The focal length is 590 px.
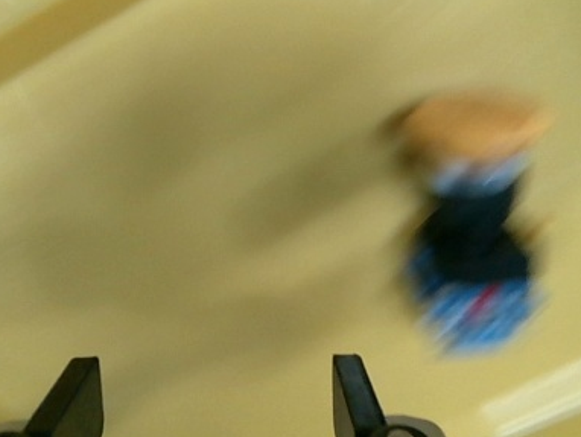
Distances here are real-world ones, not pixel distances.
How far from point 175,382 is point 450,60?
154mm

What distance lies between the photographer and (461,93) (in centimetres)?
18.9

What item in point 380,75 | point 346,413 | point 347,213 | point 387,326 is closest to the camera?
point 346,413

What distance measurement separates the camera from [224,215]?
201 millimetres

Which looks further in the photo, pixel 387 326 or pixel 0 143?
pixel 387 326

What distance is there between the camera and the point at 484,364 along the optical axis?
23.7cm

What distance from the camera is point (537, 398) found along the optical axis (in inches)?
9.66

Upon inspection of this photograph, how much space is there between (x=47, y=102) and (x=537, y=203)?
167 mm

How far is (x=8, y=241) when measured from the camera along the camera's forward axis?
0.656ft

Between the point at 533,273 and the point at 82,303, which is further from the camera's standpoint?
the point at 82,303

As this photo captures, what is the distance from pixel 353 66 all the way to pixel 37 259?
0.127m

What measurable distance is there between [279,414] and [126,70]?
0.146 m

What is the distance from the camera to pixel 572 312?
0.229 meters

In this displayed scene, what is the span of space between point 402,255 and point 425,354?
0.147ft

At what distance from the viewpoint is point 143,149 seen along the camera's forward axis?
18.9cm

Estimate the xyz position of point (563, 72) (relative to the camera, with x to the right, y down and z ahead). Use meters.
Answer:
(0.087, -0.047, 0.188)

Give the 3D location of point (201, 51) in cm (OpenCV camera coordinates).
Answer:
(-2.7, -5.2, 17.6)

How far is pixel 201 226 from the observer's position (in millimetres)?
202

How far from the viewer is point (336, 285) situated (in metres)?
0.216

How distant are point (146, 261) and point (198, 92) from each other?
64 mm

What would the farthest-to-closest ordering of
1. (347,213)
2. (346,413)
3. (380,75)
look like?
(347,213) → (380,75) → (346,413)

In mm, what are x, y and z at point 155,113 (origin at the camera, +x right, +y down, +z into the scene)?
(-43, -34, 184)
